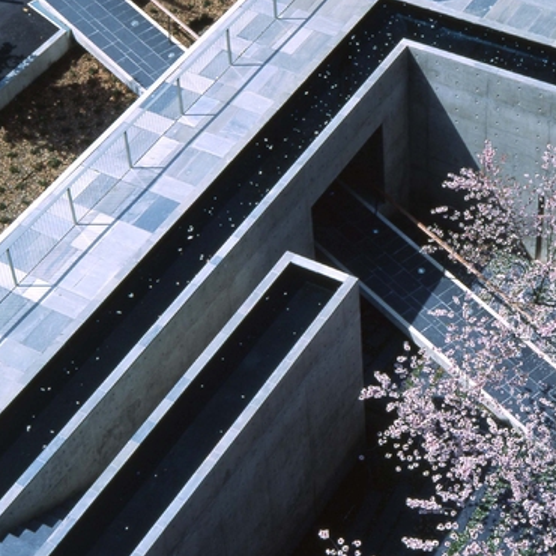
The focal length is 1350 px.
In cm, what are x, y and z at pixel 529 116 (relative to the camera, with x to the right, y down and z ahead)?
(533, -342, 2862)

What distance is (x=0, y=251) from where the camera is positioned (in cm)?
2731

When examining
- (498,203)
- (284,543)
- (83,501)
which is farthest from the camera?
(498,203)

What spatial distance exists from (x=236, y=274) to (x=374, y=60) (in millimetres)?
6429

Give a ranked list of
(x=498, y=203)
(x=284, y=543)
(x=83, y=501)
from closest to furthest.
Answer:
(x=83, y=501) < (x=284, y=543) < (x=498, y=203)

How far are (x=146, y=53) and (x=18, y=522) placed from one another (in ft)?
52.5

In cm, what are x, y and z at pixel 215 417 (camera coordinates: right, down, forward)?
(-107, 238, 2323)

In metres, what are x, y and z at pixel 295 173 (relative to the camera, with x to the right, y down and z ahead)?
(0.34, -2.07, 26.86)

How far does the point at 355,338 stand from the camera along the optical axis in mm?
25701

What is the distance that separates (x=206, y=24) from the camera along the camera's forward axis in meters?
35.8

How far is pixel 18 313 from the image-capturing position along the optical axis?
26139 mm

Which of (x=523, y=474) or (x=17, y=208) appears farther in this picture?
(x=17, y=208)

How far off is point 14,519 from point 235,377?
4456mm

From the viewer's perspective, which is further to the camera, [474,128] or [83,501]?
[474,128]

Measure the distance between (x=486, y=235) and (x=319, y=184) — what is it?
4.11 metres

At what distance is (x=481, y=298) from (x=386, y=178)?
146 inches

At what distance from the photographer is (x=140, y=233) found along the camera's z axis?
27.2 meters

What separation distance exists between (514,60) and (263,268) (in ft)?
23.5

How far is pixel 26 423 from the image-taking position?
2376 centimetres

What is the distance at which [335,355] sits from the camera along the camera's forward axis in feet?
82.1

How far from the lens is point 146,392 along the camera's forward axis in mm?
24878

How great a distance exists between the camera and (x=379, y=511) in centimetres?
2645

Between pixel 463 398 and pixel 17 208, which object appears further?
pixel 17 208
